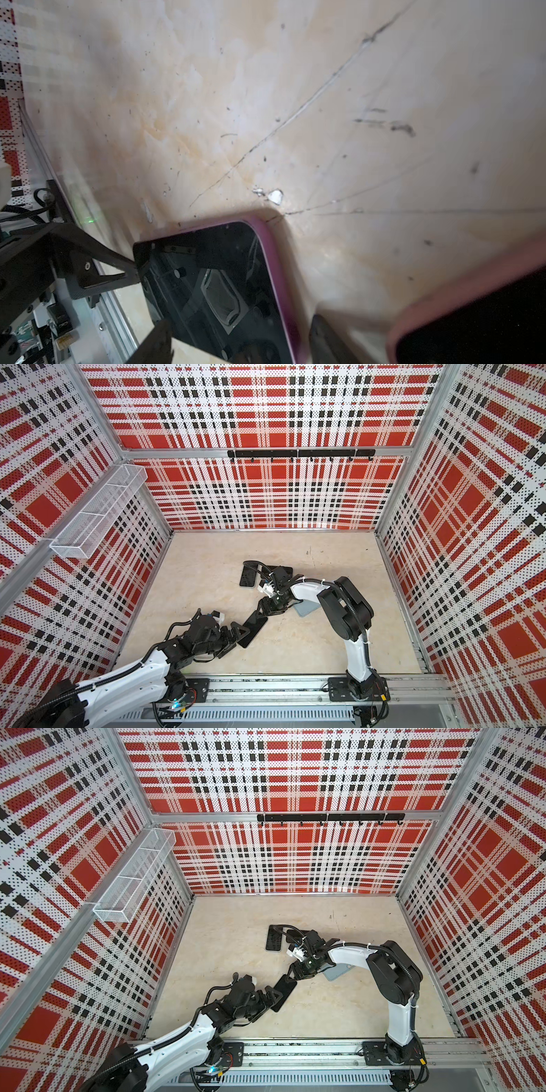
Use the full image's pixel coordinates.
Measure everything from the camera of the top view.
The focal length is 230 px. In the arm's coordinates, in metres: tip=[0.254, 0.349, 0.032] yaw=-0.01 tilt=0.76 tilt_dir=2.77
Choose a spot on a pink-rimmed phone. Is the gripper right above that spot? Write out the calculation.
Pink-rimmed phone: pixel (479, 340)
Spot straight below the gripper: (256, 317)
Error right in the picture ≈ 0.066 m
Error up in the picture ≈ 0.028 m, ignoring height (the point only appears below the landing spot because of the viewpoint)
Picture right, in the arm's axes = (cos(yaw), sin(yaw)) = (cos(-0.01), sin(-0.01)) = (1.000, -0.010)
Picture up, in the arm's axes = (-sin(yaw), cos(yaw)) = (0.010, 1.000)
Move = error right · picture right + error up · picture up = 0.066 · (1.000, -0.010) + 0.028 · (0.010, 1.000) = (0.066, 0.027) m
New position = tip + move = (0.254, 0.349) + (0.066, 0.027) = (0.320, 0.376) m
Length of the move = √(0.066² + 0.027²) = 0.071 m
Lined up (within 0.02 m)? 0.071 ≥ 0.02, so no
